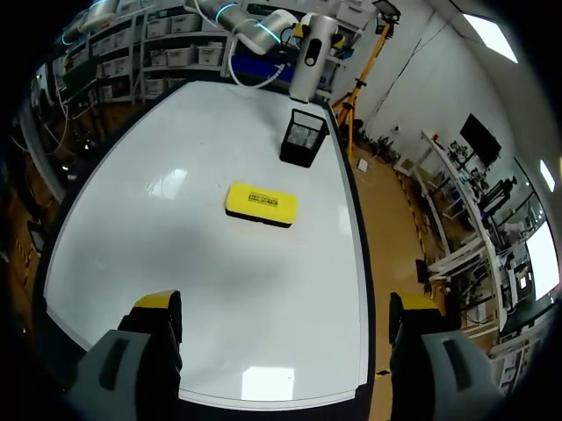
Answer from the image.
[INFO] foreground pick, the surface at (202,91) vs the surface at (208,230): surface at (208,230)
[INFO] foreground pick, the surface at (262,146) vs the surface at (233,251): surface at (233,251)
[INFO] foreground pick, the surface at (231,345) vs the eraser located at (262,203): surface at (231,345)
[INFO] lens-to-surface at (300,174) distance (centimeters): 38
